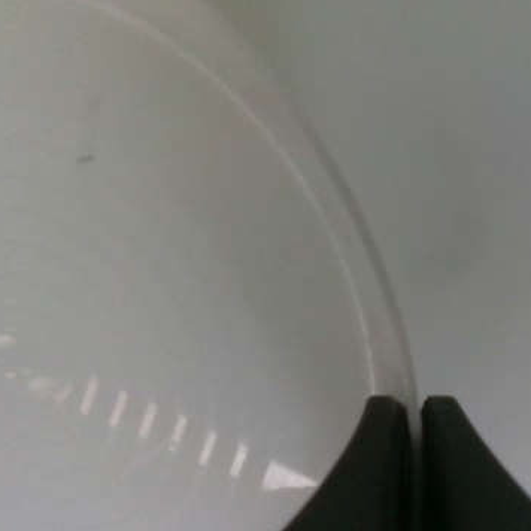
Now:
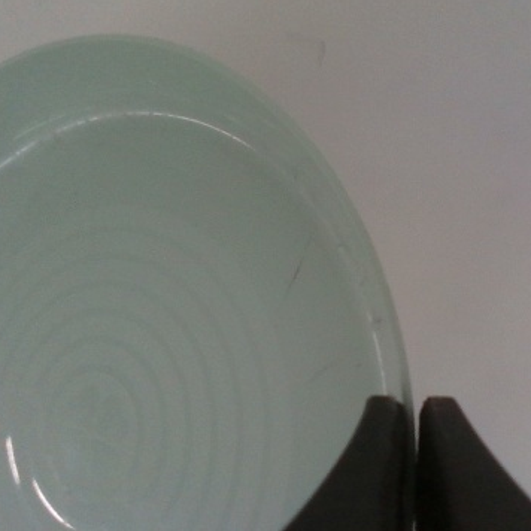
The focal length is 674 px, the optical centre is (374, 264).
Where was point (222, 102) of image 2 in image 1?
out of view
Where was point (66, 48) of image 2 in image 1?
out of view
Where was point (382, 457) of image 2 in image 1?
on the gripper
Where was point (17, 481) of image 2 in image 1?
out of view
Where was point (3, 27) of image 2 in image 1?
out of view
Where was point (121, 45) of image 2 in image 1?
out of view
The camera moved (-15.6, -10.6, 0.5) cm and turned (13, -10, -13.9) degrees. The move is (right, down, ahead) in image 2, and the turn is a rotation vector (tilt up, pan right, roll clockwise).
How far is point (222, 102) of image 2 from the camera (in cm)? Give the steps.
Same point in image 1: out of view, so can't triangulate
Depth by eye: about 24.6 cm
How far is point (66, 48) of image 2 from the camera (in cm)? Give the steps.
Same point in image 1: out of view, so can't triangulate
Depth by eye: about 25.5 cm
